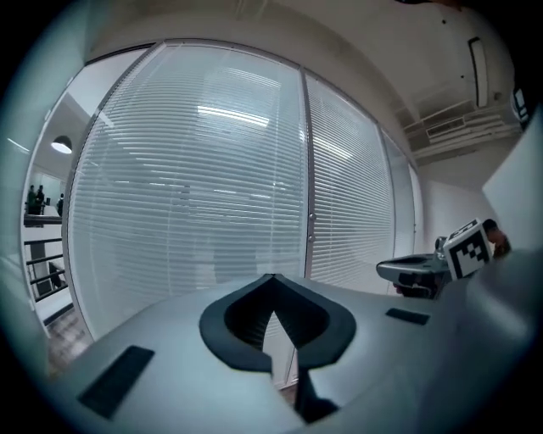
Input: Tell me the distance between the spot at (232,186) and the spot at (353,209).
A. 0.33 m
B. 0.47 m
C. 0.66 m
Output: C
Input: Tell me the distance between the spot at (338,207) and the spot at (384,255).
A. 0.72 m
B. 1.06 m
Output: A
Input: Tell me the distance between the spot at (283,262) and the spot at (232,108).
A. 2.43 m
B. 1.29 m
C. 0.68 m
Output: C
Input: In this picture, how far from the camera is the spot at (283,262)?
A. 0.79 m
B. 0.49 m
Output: B
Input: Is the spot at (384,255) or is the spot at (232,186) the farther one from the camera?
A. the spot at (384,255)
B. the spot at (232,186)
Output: A
